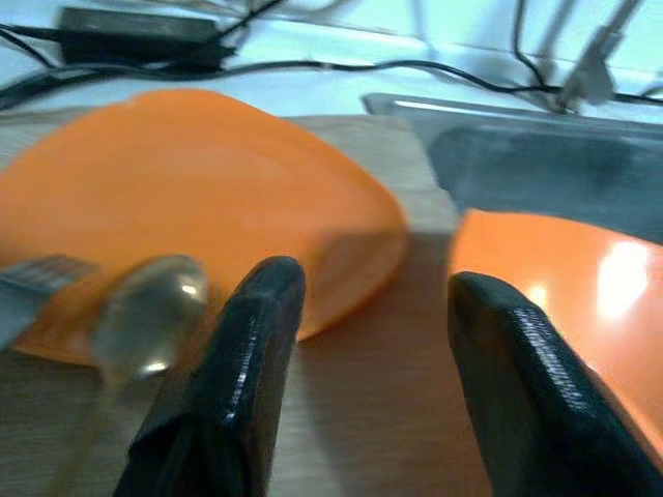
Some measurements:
* **the surface at column 455, row 127 ↔ the surface at column 387, row 154 distance:** 5.2 inches
* **the surface at column 62, row 322 z distance from camera:** 7.1 inches
* **nearer of the surface at column 258, row 353 and the surface at column 534, row 75:** The surface at column 258, row 353
* **the surface at column 455, row 127 depth (from camera):** 17.0 inches
* **distance from the surface at column 62, row 322 to the surface at column 428, row 17:** 18.4 inches
* **real distance the surface at column 534, row 75 to the surface at column 258, row 353:** 22.9 inches
* **the surface at column 428, row 17 z-depth:** 18.5 inches
